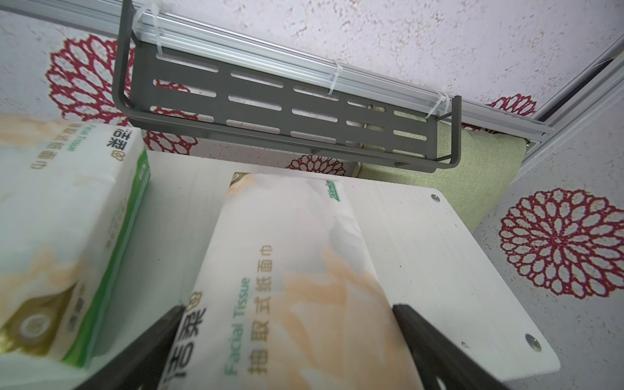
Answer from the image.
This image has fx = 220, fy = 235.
How far to the side of the end effector does the outer white pack at (74, 172) lie?
Left by 11.8 centimeters
need the TCP aimed at the outer white pack at (74, 172), camera frame up or down?
Up
If the hand keeps moving straight where it points, how far until the fingertips are level with the outer white pack at (74, 172)?
Approx. 4.6 centimeters
